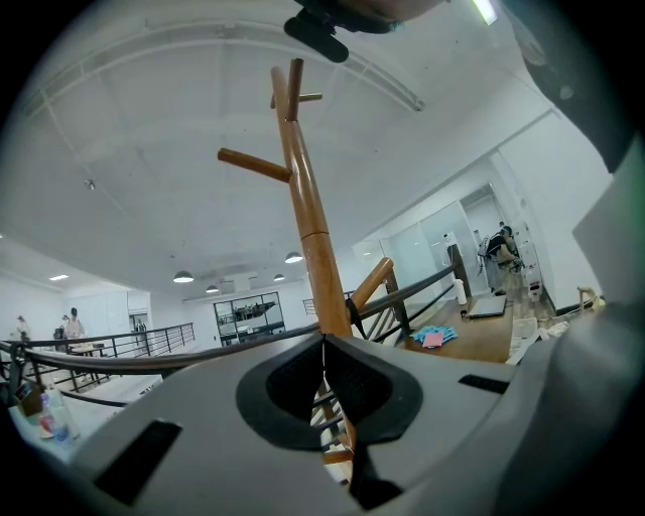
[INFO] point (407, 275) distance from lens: 4.16m.
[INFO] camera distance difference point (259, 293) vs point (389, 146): 4.00m.
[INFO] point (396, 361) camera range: 0.06m.
